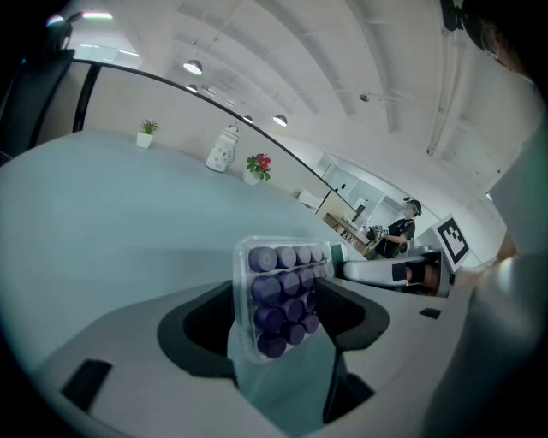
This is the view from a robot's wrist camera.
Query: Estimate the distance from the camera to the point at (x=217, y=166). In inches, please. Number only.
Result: 17.6
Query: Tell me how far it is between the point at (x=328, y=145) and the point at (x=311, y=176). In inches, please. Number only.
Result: 142.4
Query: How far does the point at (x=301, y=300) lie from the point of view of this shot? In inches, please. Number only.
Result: 3.9
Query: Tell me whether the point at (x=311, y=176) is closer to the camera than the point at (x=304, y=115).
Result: Yes.
